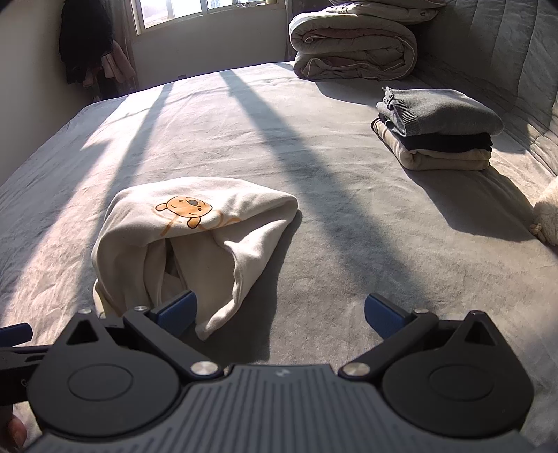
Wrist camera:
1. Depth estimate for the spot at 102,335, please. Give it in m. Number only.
0.060
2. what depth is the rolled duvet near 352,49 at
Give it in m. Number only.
0.740
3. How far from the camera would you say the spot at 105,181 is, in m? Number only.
0.440
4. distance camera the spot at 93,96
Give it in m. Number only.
1.770
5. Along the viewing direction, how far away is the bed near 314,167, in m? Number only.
0.383
